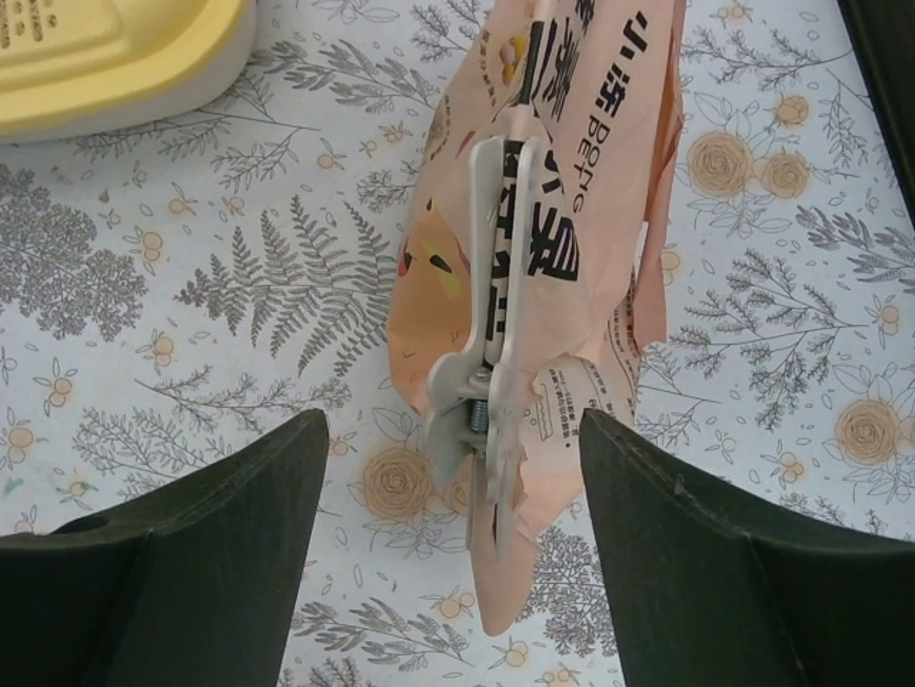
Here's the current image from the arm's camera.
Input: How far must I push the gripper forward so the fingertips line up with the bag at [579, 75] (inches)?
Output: ~3.9 inches
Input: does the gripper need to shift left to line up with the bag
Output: nope
